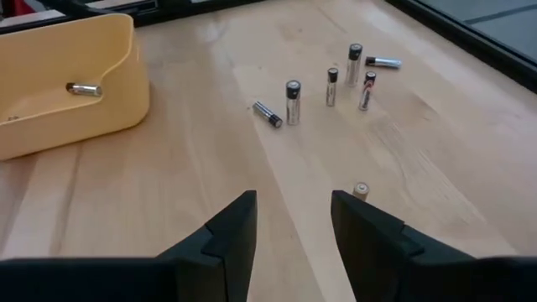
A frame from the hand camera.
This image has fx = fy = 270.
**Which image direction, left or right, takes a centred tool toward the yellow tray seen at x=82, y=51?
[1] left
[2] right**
1

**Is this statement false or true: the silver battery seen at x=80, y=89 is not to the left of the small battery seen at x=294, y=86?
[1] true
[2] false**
2

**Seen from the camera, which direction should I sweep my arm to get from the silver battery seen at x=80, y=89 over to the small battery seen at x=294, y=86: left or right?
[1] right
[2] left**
1

